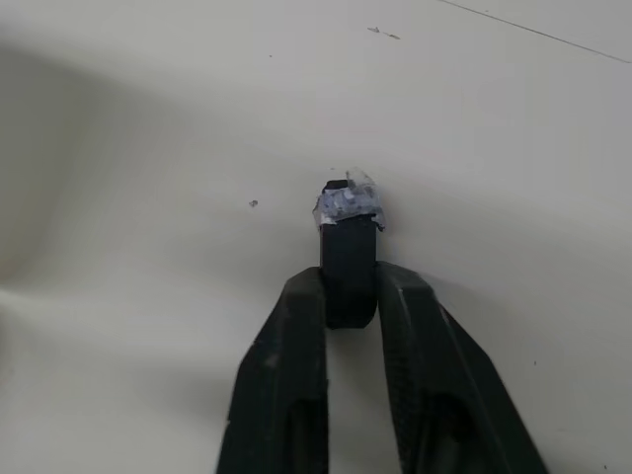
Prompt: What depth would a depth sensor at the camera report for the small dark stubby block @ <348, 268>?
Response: It's about 9.2 centimeters away.

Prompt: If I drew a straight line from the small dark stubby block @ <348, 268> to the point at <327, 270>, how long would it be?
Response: 0.5 centimeters

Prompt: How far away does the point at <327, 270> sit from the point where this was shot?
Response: Estimated at 9.2 centimeters.

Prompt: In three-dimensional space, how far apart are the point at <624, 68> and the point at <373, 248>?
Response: 11.1 centimeters or so.

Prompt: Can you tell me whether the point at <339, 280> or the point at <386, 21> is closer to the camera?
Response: I'd say the point at <339, 280>.

